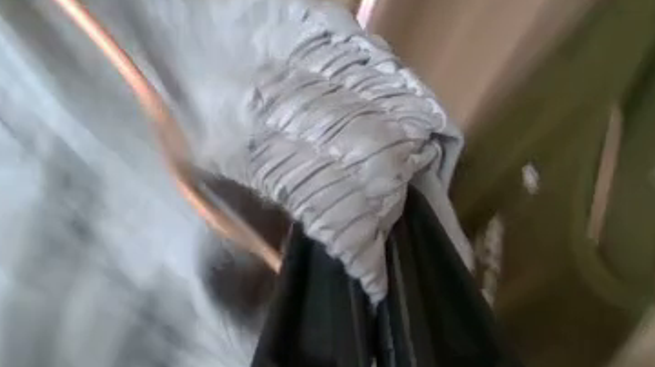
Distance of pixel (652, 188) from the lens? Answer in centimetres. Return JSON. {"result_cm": 34.1}
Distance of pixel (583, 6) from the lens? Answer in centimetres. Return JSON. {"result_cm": 64.4}
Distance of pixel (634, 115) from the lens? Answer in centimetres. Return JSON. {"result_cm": 40.6}
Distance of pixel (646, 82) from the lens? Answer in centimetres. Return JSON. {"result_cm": 41.1}
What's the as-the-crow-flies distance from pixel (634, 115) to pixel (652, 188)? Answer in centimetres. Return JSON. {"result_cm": 8.4}
